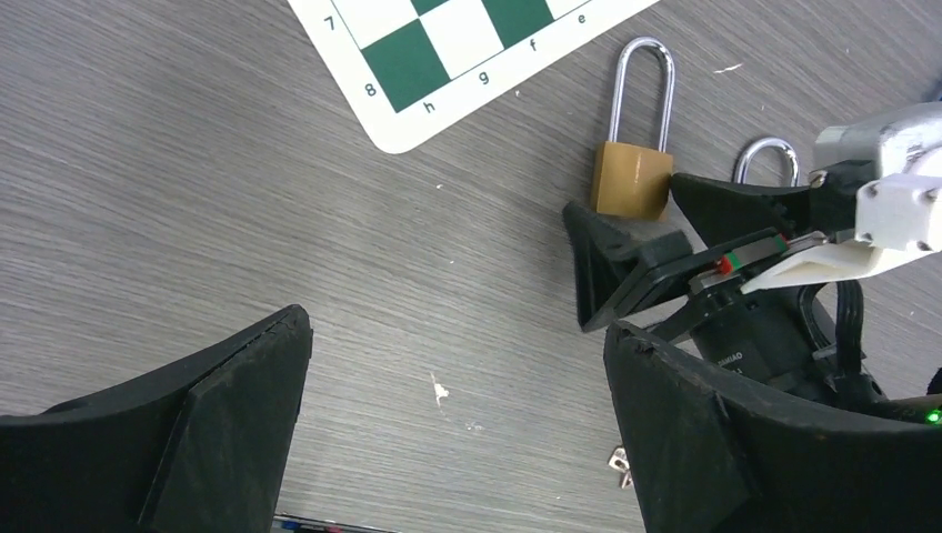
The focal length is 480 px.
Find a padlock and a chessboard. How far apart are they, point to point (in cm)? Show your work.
Padlock: pixel (632, 167), depth ≈ 30.1 cm
Chessboard: pixel (423, 58), depth ≈ 26.3 cm
Difference across the image ≈ 13.8 cm
Depth difference = 30.1 - 26.3 = 3.8 cm
Total distance = sqrt(difference across the image^2 + depth difference^2) = sqrt(13.8^2 + 3.8^2) = 14.3 cm
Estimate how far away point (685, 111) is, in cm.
32.4
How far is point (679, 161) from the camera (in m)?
0.33
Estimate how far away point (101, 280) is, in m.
0.24
